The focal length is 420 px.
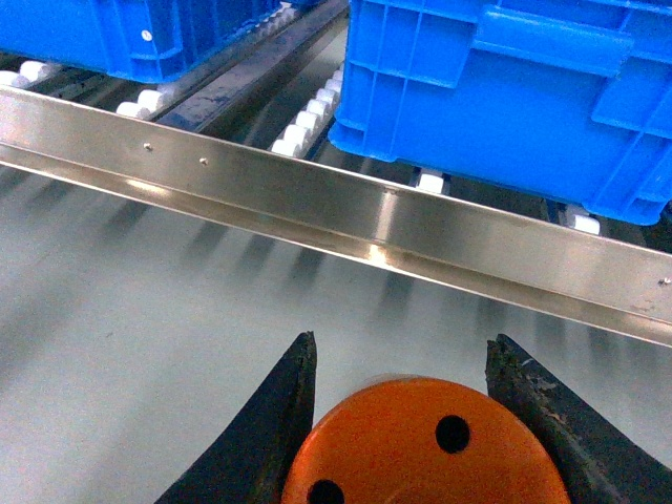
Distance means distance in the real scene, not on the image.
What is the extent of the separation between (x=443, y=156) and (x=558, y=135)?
93 millimetres

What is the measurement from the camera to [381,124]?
371 millimetres

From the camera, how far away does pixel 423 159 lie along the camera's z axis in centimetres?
38.5

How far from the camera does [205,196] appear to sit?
0.41 m

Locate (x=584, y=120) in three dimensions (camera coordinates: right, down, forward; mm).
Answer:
(185, -108, 320)

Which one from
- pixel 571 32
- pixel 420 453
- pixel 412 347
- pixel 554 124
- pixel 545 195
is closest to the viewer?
pixel 420 453

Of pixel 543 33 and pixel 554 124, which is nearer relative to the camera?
pixel 543 33

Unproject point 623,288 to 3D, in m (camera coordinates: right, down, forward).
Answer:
(0.239, 0.024, 0.357)

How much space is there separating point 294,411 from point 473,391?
0.099 ft

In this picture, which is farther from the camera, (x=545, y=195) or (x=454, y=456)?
(x=545, y=195)

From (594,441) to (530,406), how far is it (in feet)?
0.04

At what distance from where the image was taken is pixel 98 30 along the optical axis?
44.1 centimetres

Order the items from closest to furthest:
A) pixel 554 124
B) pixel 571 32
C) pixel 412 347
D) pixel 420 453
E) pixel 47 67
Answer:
pixel 420 453 < pixel 571 32 < pixel 554 124 < pixel 47 67 < pixel 412 347

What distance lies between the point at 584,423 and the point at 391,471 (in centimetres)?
3.2

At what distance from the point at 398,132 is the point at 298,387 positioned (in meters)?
0.33

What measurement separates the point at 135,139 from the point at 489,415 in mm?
422

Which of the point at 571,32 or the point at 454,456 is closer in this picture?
the point at 454,456

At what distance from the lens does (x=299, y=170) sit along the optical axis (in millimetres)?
368

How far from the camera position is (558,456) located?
0.229 feet

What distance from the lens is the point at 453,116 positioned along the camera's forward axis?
1.135 feet

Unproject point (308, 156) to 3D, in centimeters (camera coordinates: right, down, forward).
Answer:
(-3.7, -11.1, 45.1)

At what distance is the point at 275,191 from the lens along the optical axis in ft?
1.27

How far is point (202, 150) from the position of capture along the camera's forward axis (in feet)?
1.27
